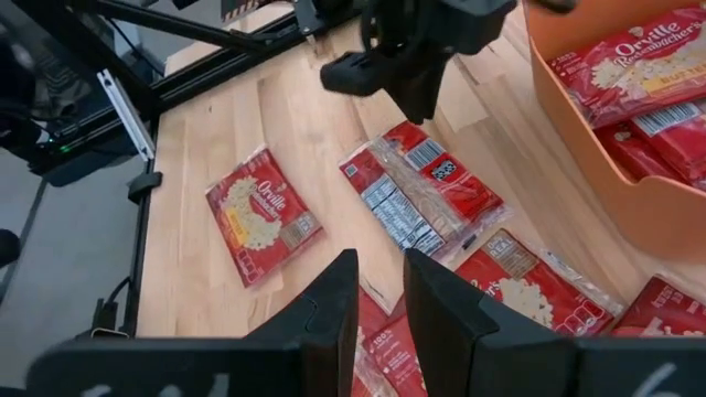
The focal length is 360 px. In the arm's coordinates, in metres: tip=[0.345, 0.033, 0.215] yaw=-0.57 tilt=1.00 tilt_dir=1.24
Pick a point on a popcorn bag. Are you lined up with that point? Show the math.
Popcorn bag: at (268, 224)
Where the gripper would land if it went straight down: (462, 372)
Error right in the image ≈ -0.187 m
Error up in the image ≈ 0.162 m
Image right, in the arm's axes = (cos(yaw), sin(yaw)) = (cos(-0.57), sin(-0.57)) = (0.842, -0.540)
Image up, in the arm's axes = (-sin(yaw), cos(yaw)) = (0.540, 0.842)
Move = error right × image right + error up × image up = -0.187 × (0.842, -0.540) + 0.162 × (0.540, 0.842) = (-0.070, 0.237) m
Target = tip + move = (0.345, 0.033) + (-0.070, 0.237) = (0.275, 0.270) m
Distance to move = √((-0.070)² + 0.237²) = 0.247 m
Lined up (within 0.02 m)? 0.247 ≥ 0.02, so no
